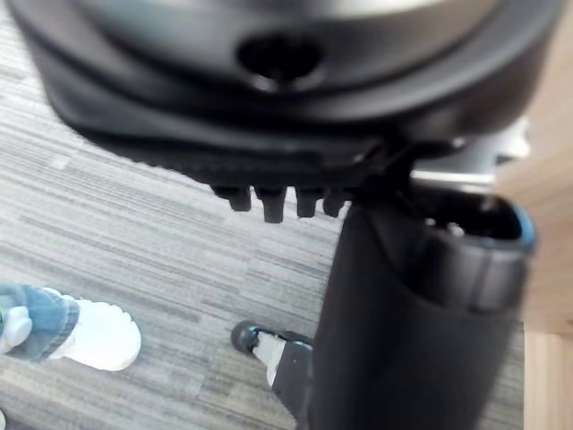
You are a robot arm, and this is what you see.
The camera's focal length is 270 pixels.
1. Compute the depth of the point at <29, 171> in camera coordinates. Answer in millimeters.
587 millimeters.
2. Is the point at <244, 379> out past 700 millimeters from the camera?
No.
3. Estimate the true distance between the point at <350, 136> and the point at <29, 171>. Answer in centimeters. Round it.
82 centimeters.
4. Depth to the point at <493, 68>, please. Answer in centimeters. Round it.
4 centimeters.
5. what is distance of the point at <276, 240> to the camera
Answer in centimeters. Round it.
58 centimeters.
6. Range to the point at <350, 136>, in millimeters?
50 millimeters.
